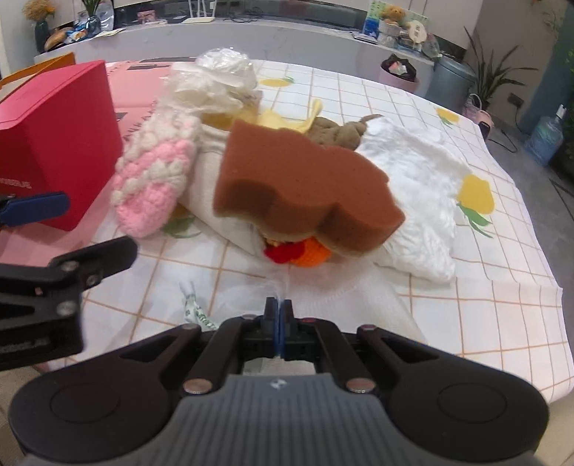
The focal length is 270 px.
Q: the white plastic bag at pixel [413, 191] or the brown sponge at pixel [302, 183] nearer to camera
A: brown sponge
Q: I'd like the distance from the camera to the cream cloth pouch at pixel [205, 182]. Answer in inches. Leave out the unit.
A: 8.3
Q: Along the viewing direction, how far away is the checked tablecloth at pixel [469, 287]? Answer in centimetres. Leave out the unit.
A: 21.8
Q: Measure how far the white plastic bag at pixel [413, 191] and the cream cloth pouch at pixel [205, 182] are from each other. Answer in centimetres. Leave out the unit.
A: 17.3
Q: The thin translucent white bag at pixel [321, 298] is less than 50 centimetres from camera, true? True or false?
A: True
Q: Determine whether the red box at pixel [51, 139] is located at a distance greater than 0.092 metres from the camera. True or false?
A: True
